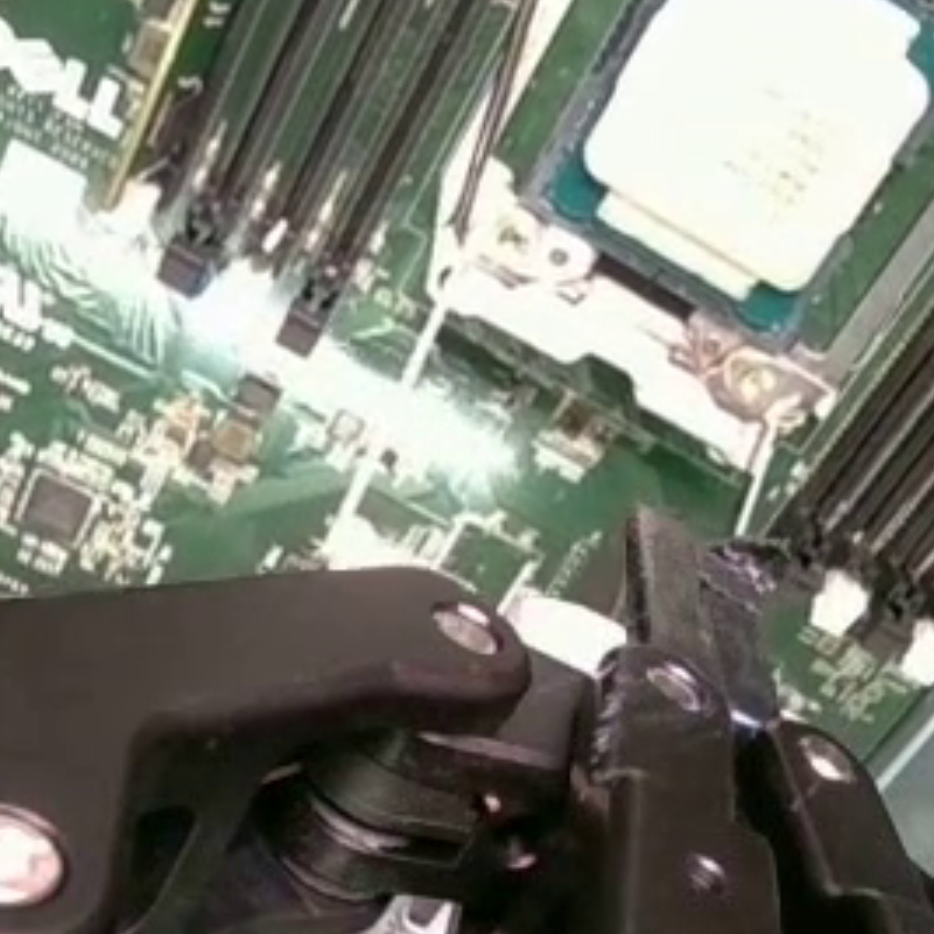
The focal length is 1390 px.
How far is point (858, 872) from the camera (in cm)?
11.2
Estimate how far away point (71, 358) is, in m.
0.24
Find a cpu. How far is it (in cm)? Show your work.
Position in the image: (760, 106)
Edge pixels: (643, 32), (880, 182)
Span in pixels = sqrt((880 - 643)^2 + (182 - 32)^2) = 280 px
True span: about 4.3 cm
Distance = focal length * true span / span in pixels = 1390 * 4.3 / 280 = 21.3 cm
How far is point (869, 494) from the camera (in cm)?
24.9
